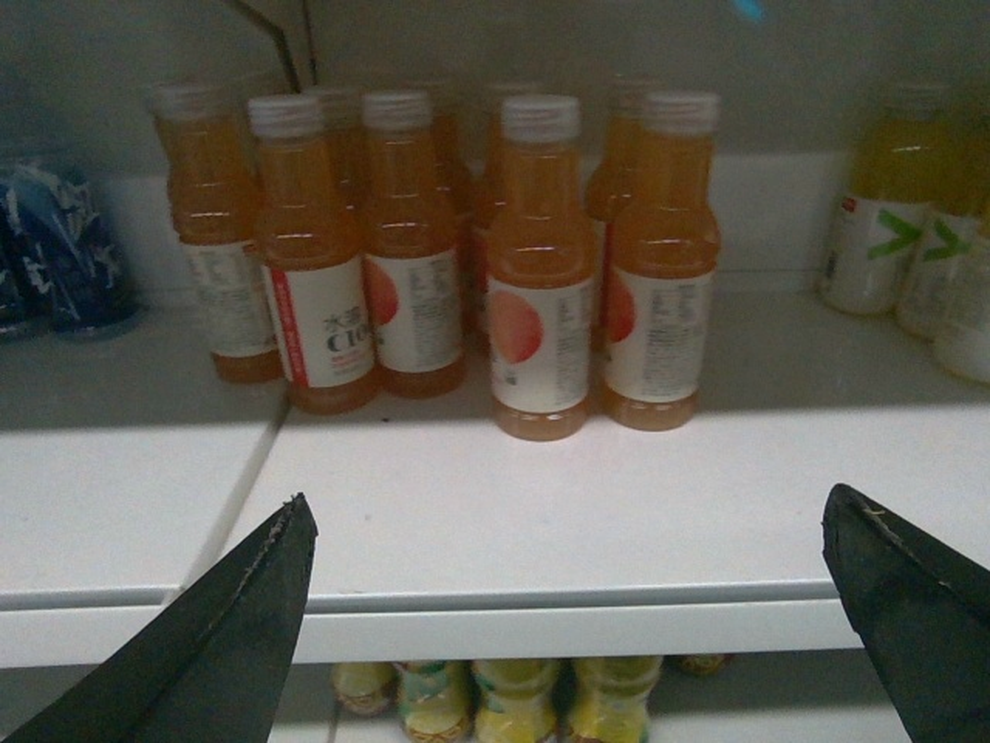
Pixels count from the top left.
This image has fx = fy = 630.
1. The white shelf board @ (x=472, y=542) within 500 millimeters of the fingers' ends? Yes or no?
yes
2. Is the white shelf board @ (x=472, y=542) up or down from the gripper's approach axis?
down
